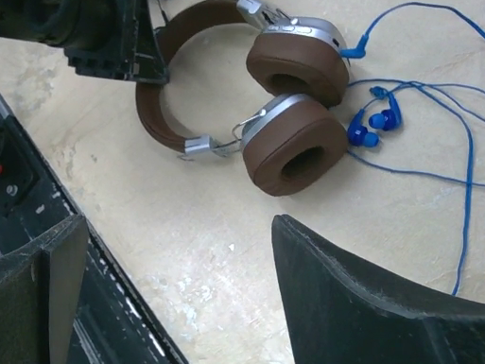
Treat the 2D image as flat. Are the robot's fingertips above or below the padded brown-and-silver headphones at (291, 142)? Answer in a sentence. The robot's fingertips appear below the padded brown-and-silver headphones at (291, 142) in the 2D image.
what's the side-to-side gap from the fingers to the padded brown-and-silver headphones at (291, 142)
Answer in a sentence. In the left-right direction, the padded brown-and-silver headphones at (291, 142) is displaced from the claw by 73 millimetres to the right.
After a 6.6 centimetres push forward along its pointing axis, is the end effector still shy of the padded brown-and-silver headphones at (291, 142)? Yes.
